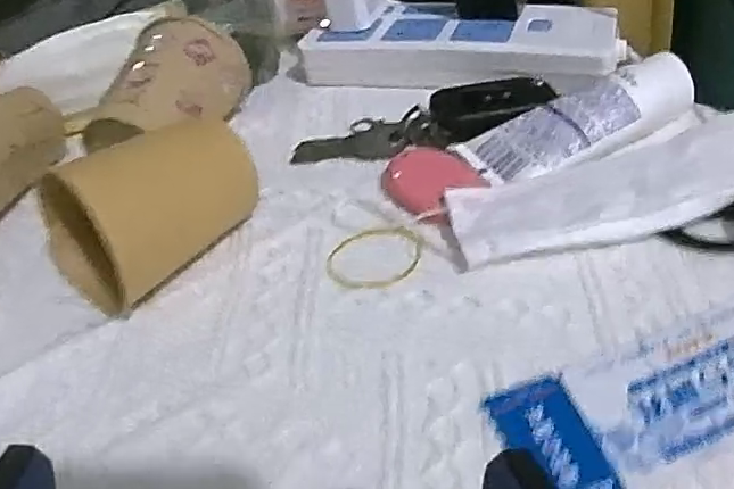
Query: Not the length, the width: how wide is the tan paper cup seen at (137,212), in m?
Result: 0.059 meters
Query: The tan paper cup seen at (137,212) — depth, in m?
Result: The depth is 0.272 meters.
